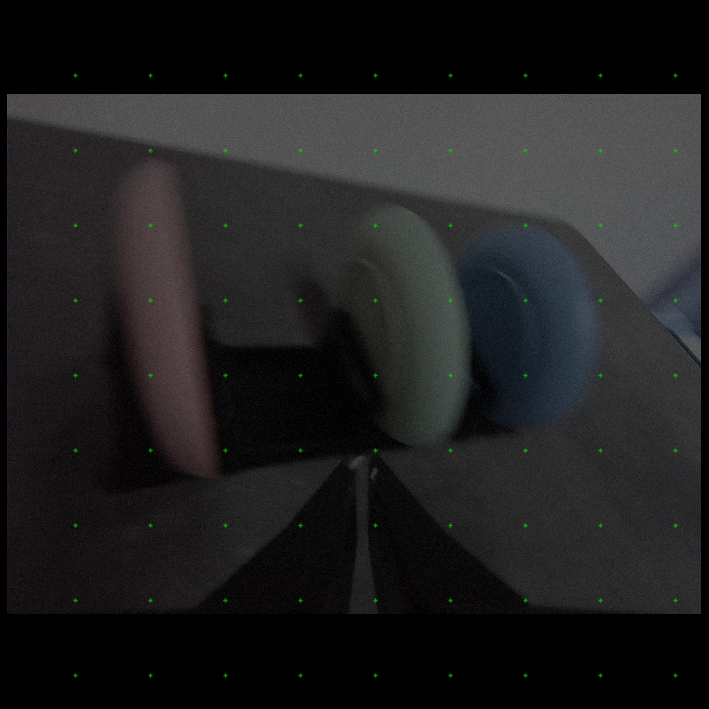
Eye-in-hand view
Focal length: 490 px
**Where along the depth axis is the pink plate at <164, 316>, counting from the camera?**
22.9 cm.

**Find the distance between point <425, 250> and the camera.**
31.8 cm.

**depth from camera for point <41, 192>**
49.4 cm.

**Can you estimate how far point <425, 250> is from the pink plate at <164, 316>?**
16.7 cm.

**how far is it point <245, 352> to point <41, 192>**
27.4 cm.

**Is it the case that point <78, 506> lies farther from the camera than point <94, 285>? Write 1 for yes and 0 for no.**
0

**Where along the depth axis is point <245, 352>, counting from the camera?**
44.4 cm.

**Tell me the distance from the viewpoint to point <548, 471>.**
53.9 cm.

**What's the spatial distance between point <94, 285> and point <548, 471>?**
49.2 cm.

